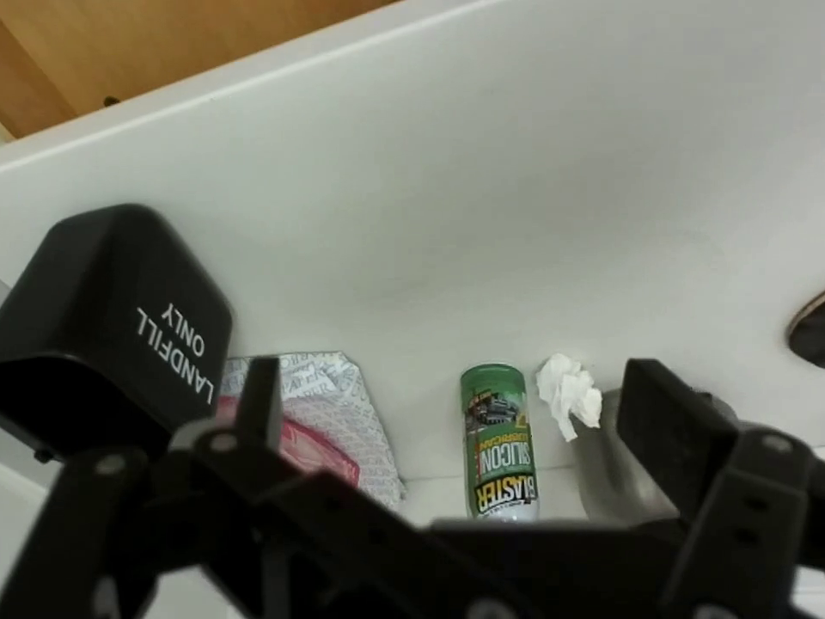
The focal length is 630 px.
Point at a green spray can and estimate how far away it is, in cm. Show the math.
Pixel: (498, 420)
Opposite edges: (464, 445), (532, 441)
Apparent size = sqrt((532 - 464)^2 + (445 - 441)^2) = 68 px
Physical size ≈ 6.2 cm
Distance from the camera = focal length * physical size / apparent size = 630 * 6.2 / 68 = 57.4 cm
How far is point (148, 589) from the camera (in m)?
0.112
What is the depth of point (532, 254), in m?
0.517
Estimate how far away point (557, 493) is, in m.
0.788
